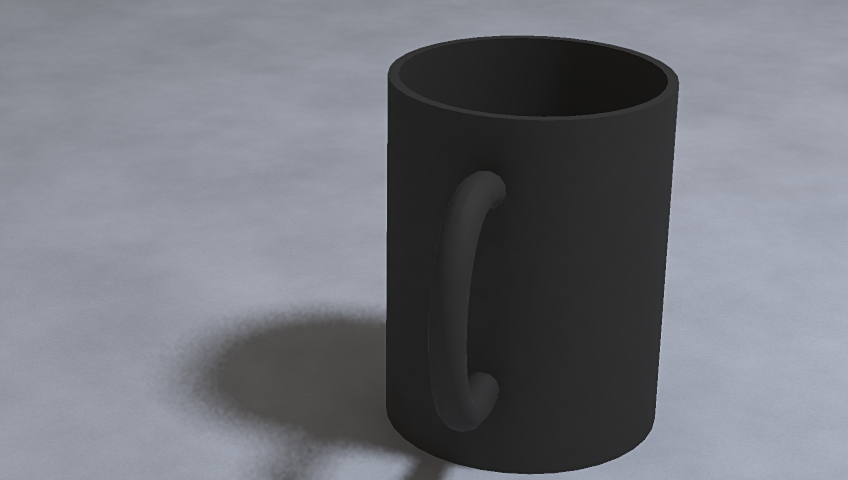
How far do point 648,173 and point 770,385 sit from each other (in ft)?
0.352

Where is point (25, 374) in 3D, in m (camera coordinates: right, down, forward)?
(-0.124, 0.042, 0.538)

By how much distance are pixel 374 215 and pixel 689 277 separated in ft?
0.417

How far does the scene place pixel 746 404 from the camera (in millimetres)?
525

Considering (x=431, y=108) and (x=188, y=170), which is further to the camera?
(x=188, y=170)

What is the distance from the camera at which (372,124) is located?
2.522ft

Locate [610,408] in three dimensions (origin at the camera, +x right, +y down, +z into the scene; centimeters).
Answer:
(5.2, 4.7, 48.5)

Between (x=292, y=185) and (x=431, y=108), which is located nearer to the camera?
(x=431, y=108)

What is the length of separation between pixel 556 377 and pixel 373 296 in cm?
13.5

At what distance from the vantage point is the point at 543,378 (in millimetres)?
473

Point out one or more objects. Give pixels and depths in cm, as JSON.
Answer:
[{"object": "mug", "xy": [535, 249], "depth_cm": 45.9}]

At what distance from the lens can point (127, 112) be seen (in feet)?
2.558

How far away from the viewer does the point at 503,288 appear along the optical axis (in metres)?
0.464

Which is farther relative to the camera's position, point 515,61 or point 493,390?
point 515,61

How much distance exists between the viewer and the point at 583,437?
484 millimetres

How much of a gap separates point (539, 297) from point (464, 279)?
40 millimetres

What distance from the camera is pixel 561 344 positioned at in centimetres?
47.0

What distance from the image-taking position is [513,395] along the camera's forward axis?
476 mm
